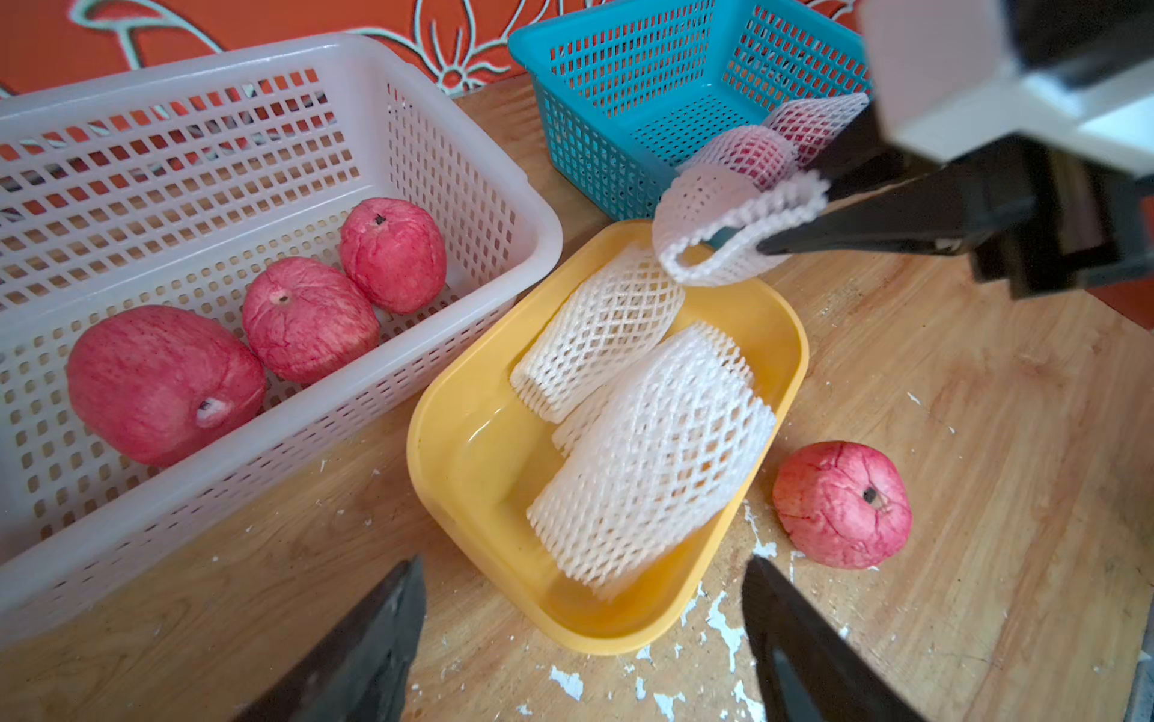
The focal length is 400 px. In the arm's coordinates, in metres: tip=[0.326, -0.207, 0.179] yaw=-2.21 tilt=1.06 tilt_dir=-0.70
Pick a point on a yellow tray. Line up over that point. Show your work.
Yellow tray: pixel (482, 455)
Where the gripper would land: (551, 611)
Offset right in the picture: about -0.048 m
Offset up in the picture: about 0.081 m
Picture right, in the arm's axes = (cos(yaw), sin(yaw)) = (cos(-2.21), sin(-2.21)) = (-0.597, -0.803)
Picture up, in the arm's axes = (-sin(yaw), cos(yaw)) = (0.803, -0.597)
Move = offset right * picture right + offset up * picture up = -0.048 * (-0.597, -0.803) + 0.081 * (0.803, -0.597) = (0.094, -0.010) m
Goal = tip + move = (0.326, -0.207) + (0.094, -0.010) = (0.420, -0.217) m
Length of the move = sqrt(0.094^2 + (-0.010)^2) = 0.095 m
Lined up before moving (within 0.02 m)? 0.095 >= 0.02, so no
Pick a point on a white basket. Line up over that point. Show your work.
White basket: pixel (178, 174)
Where the gripper would land: (551, 611)
Offset right in the picture: about -0.271 m
Offset up in the picture: about 0.237 m
Picture right, in the arm's axes = (cos(yaw), sin(yaw)) = (cos(-2.21), sin(-2.21)) = (-0.597, -0.803)
Picture up, in the arm's axes = (-sin(yaw), cos(yaw)) = (0.803, -0.597)
Move = offset right * picture right + offset up * picture up = -0.271 * (-0.597, -0.803) + 0.237 * (0.803, -0.597) = (0.352, 0.076) m
Goal = tip + move = (0.326, -0.207) + (0.352, 0.076) = (0.678, -0.131) m
Length of the move = sqrt(0.352^2 + 0.076^2) = 0.360 m
Lined up before moving (within 0.02 m)? 0.360 >= 0.02, so no
